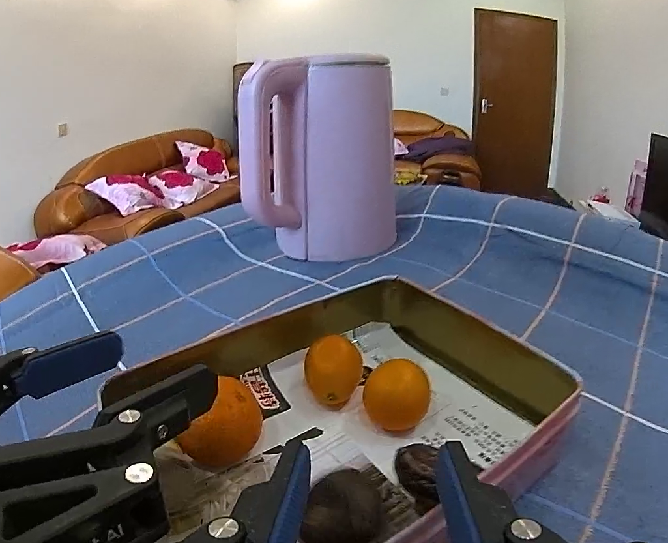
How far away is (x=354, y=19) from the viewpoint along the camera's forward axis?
3.696 m

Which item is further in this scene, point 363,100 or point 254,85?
point 363,100

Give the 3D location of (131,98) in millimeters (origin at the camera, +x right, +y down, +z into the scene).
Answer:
(-1643, -1471, 2754)

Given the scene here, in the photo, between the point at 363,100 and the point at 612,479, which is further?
the point at 363,100

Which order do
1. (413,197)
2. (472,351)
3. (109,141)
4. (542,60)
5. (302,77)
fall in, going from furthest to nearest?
(542,60) → (109,141) → (413,197) → (302,77) → (472,351)

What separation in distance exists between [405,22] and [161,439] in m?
4.463

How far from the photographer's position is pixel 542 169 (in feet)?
12.532

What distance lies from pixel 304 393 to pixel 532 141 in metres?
4.353

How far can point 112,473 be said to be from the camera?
0.073 m

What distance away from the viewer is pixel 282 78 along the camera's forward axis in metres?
0.328

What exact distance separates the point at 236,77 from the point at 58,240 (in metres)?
3.587

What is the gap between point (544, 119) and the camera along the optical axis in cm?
361.2

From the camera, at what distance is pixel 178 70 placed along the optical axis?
3257 millimetres

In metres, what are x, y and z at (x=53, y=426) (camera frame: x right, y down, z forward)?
(-0.191, 0.091, 0.205)

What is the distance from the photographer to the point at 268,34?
395.1 centimetres

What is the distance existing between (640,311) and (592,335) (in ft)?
0.210

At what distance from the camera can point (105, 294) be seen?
0.349 m

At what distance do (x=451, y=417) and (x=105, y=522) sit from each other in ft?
0.601

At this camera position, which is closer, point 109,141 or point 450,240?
point 450,240

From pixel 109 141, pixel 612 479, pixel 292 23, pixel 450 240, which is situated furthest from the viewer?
pixel 292 23

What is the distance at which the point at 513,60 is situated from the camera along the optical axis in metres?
3.457

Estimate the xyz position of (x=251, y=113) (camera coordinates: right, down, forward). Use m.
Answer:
(-0.072, -0.138, 0.324)

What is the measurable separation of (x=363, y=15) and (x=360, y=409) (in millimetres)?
4477
